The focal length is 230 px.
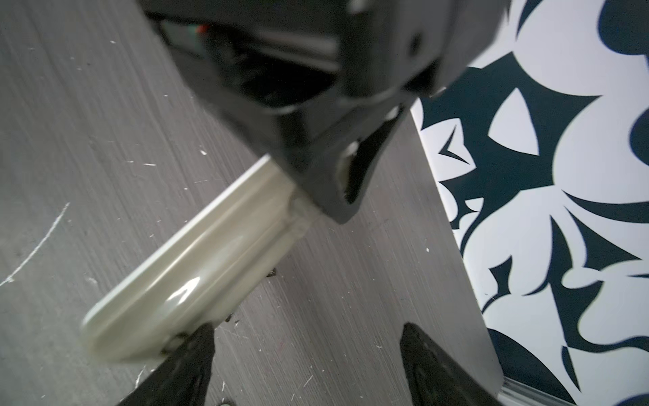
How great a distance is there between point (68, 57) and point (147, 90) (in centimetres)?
7.0

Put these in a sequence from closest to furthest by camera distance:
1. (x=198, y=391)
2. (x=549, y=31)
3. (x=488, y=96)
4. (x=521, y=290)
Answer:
(x=198, y=391), (x=549, y=31), (x=488, y=96), (x=521, y=290)

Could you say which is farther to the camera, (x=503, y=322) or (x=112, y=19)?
(x=503, y=322)

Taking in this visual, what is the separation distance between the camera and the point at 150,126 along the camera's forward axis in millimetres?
260

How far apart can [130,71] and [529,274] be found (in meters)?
0.761

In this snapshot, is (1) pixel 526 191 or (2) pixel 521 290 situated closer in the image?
(1) pixel 526 191

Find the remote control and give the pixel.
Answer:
(196, 267)

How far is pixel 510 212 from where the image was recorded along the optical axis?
18.46 inches

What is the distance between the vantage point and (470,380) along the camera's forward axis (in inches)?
2.48

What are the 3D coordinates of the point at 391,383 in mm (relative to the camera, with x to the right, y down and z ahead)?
(141, 283, 384)

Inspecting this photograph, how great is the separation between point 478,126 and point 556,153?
0.412 feet

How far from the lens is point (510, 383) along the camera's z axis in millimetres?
577

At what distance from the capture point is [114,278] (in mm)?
227

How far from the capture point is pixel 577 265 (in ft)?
1.376

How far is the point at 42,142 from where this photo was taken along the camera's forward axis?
0.215 m

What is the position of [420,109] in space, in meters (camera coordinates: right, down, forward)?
(0.260, -0.209, 0.529)

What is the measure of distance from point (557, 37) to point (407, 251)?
0.390 meters

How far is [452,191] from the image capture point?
53.9cm
